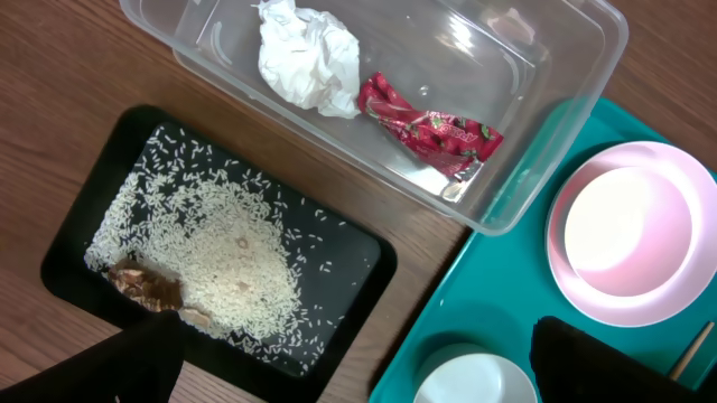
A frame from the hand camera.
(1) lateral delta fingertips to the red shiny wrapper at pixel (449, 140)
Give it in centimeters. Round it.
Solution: 8 centimeters right
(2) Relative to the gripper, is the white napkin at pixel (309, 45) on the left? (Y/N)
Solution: Y
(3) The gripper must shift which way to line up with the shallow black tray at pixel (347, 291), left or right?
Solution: Left
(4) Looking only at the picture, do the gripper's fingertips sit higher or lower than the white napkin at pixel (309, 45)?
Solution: Lower
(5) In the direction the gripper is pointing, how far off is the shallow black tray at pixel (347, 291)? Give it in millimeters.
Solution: 218 millimeters
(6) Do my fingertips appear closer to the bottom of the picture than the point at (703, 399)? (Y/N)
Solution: N
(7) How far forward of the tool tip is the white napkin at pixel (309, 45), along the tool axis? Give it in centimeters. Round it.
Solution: 26 centimeters
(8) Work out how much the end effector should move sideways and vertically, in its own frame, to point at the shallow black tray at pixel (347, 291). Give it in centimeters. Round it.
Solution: 1 centimeter left; 17 centimeters down
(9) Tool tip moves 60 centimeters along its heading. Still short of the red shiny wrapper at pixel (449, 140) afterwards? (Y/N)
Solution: N
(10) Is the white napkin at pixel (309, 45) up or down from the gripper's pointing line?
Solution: Up
